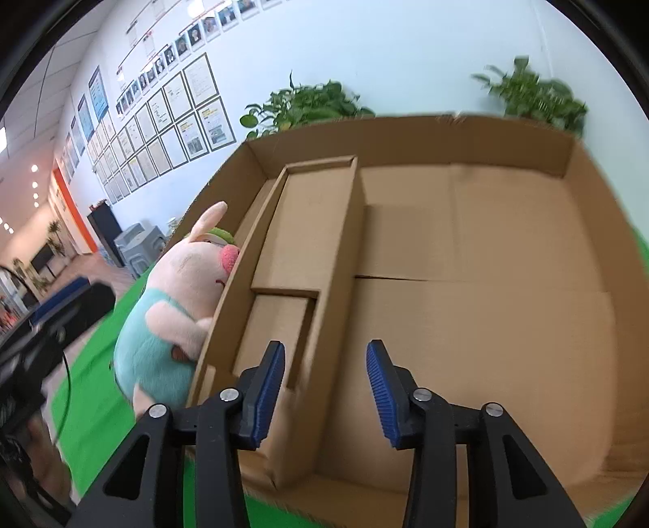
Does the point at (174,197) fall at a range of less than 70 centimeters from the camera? No.
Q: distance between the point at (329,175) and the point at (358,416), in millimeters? 170
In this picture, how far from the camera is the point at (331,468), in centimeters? 12.0
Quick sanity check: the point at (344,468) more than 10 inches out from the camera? No.
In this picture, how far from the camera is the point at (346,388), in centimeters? 14.5
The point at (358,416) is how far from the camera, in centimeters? 13.4
